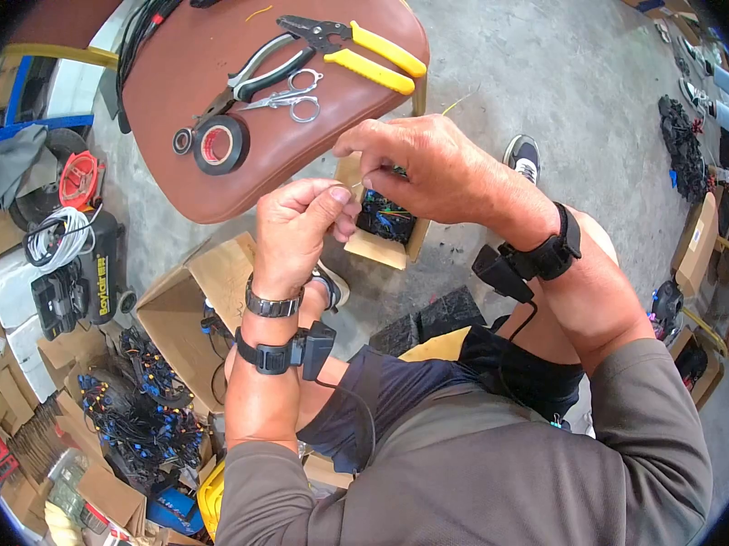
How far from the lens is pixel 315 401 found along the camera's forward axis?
0.37 meters

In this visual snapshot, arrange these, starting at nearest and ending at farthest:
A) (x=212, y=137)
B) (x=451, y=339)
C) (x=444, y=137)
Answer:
1. (x=444, y=137)
2. (x=212, y=137)
3. (x=451, y=339)

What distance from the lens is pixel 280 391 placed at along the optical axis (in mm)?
287

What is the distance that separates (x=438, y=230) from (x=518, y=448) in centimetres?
61.5

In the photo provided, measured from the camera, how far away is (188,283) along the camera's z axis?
2.606 ft

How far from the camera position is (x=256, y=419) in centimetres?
27.5

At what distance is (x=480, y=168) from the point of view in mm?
183

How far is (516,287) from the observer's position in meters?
0.24

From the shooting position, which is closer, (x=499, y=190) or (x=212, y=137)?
(x=499, y=190)

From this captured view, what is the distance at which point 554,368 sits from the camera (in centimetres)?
33.1

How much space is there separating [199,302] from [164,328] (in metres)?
0.15

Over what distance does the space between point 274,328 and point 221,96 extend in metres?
0.26

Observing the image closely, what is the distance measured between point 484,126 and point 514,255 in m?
0.55

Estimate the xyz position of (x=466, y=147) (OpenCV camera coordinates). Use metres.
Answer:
(0.075, -0.093, 0.181)

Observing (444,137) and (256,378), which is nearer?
(444,137)

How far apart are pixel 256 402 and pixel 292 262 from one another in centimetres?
17.0

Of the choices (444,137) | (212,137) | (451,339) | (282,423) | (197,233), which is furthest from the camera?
(197,233)

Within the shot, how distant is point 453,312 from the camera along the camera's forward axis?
68.6 cm

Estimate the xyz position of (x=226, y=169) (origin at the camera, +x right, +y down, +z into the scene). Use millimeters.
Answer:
(-146, -111, 257)

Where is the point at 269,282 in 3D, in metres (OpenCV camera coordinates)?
(-0.085, 0.008, 0.242)

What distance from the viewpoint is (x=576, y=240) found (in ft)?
0.60

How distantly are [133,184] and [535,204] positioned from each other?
120.4 cm
